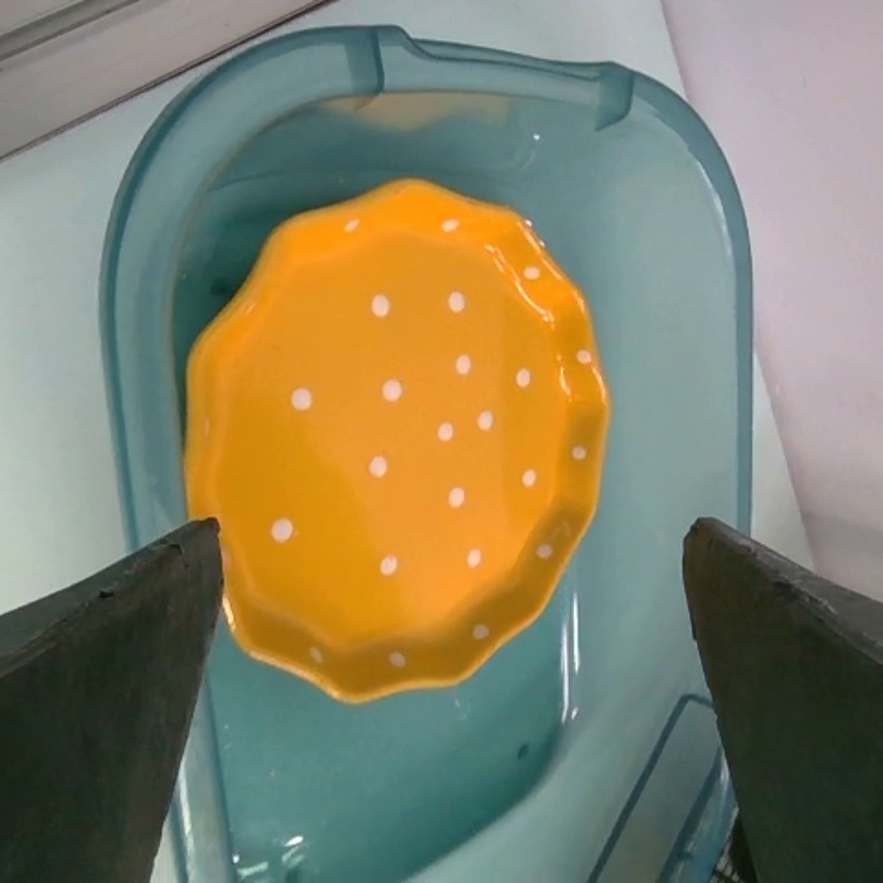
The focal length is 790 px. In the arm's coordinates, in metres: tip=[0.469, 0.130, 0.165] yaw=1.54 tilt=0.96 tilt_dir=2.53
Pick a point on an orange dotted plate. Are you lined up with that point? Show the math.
Orange dotted plate: at (401, 414)
Spot straight below the gripper: (194, 464)
Offset right in the picture ≈ 0.084 m
Offset up in the picture ≈ 0.012 m
Picture right, in the arm's axes = (cos(yaw), sin(yaw)) = (cos(1.54), sin(1.54)) = (0.031, 1.000)
Picture up, in the arm's axes = (-sin(yaw), cos(yaw)) = (-1.000, 0.031)
Move = offset right × picture right + offset up × picture up = 0.084 × (0.031, 1.000) + 0.012 × (-1.000, 0.031) = (-0.009, 0.084) m
New position = tip + move = (0.469, 0.130) + (-0.009, 0.084) = (0.460, 0.214) m
Length of the move = √((-0.009)² + 0.084²) = 0.084 m
Lined up (within 0.02 m)? 0.084 ≥ 0.02, so no
